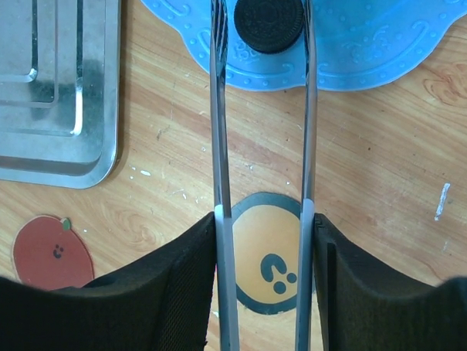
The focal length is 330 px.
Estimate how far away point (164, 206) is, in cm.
26.3
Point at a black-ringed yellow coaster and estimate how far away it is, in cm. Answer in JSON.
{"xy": [265, 213], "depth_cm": 24.5}
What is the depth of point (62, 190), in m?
0.283
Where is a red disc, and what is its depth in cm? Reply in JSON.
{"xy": [52, 260], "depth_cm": 29.1}
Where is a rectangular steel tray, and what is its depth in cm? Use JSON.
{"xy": [38, 43], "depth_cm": 27.4}
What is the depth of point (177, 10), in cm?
22.9
